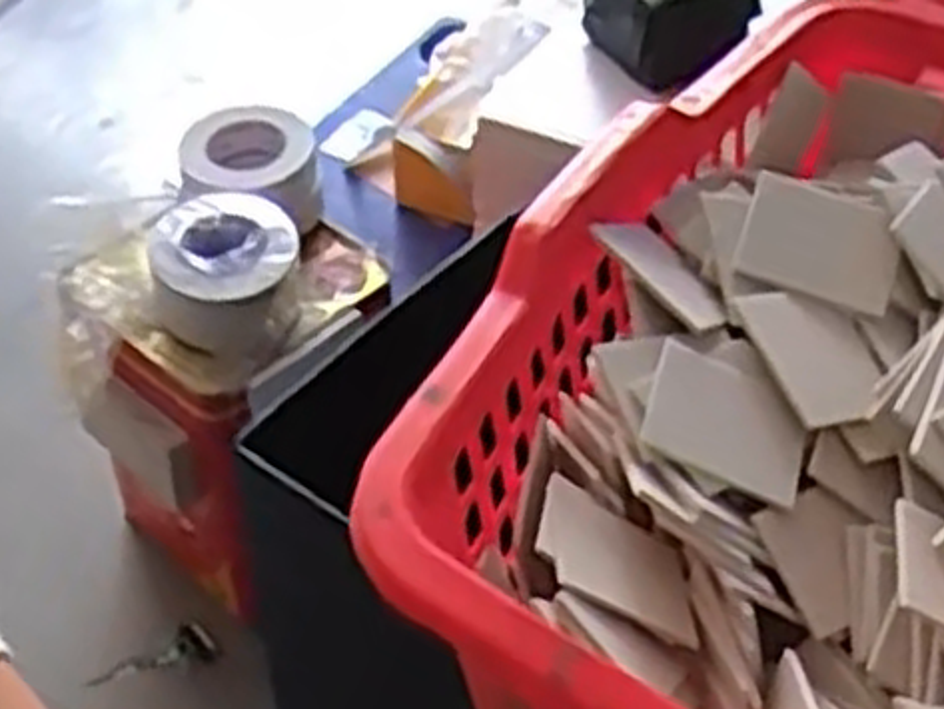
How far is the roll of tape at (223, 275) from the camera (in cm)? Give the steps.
Endpoints: (220, 192), (220, 357)
True size ≈ 14.7 cm
Size in pixels = 357 - 192 = 165 px
Focal length ≈ 1430 px
Depth = focal length · true size / size in pixels = 1430 · 14.7 / 165 = 127.4 cm
